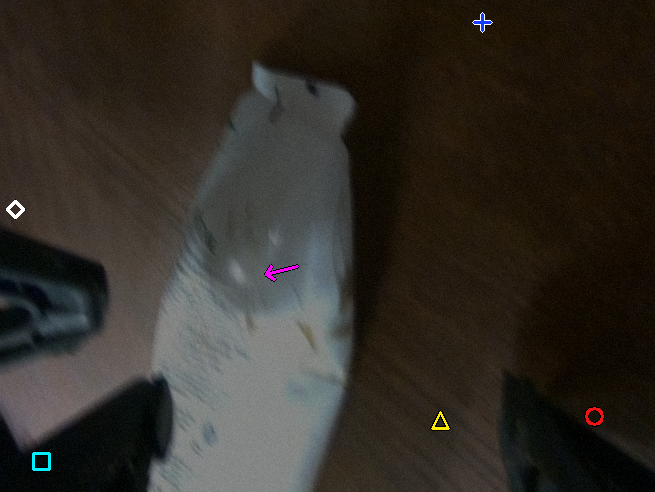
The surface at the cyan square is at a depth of 61 mm.
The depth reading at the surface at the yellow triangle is 116 mm.
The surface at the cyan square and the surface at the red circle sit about 102 mm from each other.
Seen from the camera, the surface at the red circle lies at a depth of 93 mm.
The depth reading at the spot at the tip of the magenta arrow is 98 mm.
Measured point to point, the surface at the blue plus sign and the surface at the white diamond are 309 mm apart.
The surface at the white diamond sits 288 mm from the camera.
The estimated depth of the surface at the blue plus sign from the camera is 95 mm.
